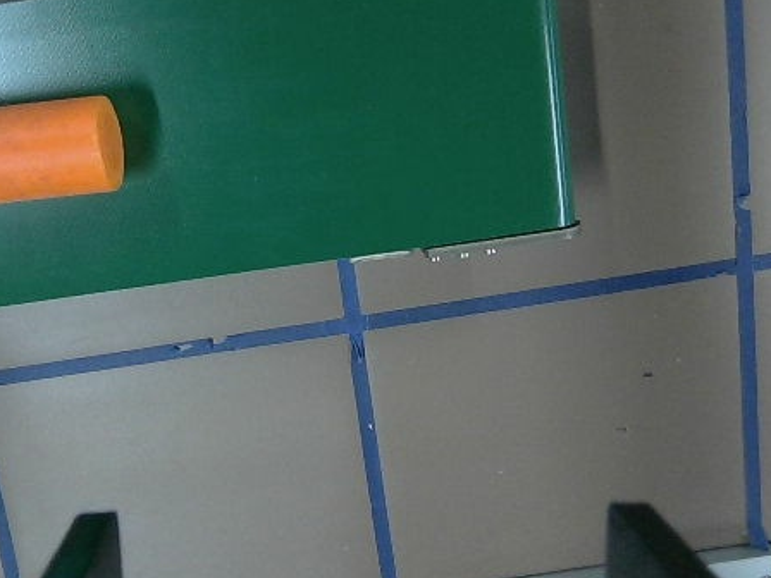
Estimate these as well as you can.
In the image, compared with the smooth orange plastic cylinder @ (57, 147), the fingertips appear lower.
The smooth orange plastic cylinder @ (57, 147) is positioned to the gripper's left.
